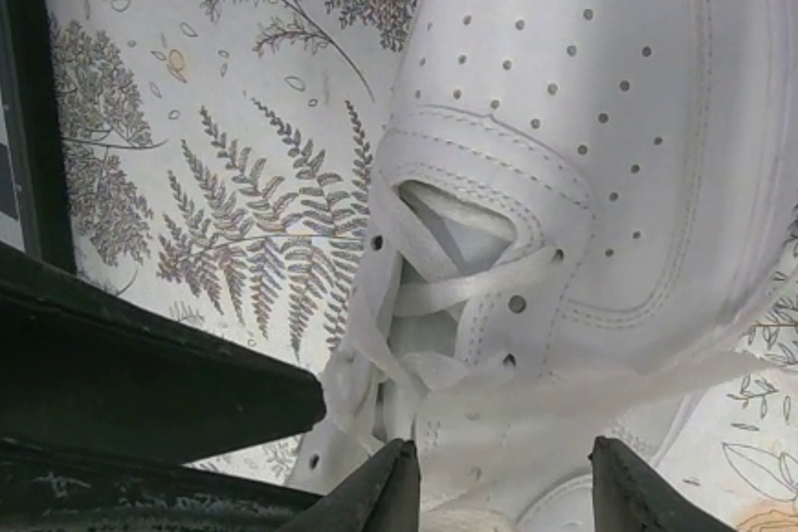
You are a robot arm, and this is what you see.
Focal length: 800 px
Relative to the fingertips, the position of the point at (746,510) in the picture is lower.
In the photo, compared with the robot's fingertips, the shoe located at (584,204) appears higher.
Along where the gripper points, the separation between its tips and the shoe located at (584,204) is 47 millimetres.
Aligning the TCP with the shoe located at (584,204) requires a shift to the right.
